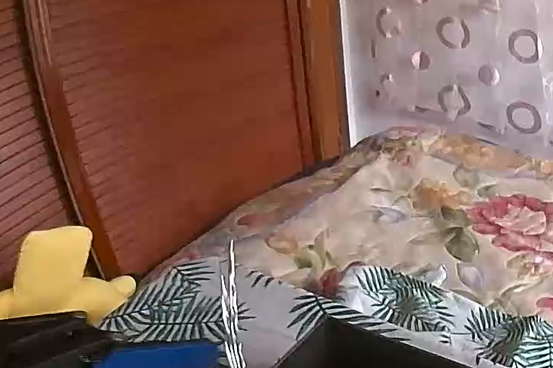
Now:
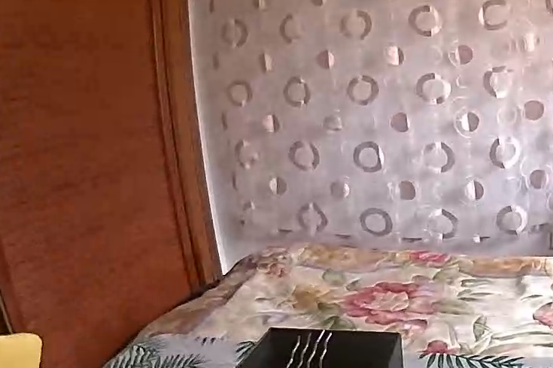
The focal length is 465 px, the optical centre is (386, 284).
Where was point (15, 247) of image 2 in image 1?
[87, 117]
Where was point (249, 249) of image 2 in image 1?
[379, 125]
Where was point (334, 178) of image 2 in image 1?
[484, 62]
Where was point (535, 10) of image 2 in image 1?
out of view
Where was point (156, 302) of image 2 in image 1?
[257, 180]
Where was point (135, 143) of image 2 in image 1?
[248, 2]
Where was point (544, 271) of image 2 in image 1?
out of view
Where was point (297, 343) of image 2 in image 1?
[360, 357]
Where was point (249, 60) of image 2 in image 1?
out of view
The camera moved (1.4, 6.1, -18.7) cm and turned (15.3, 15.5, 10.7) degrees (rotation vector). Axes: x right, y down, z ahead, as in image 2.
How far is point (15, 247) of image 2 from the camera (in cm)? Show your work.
In image 1: (87, 117)
Lens distortion: too large to triangulate
Depth ≈ 76.4 cm
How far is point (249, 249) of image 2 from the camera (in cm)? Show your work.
In image 1: (379, 125)
Lens distortion: too large to triangulate
Depth ≈ 248.1 cm
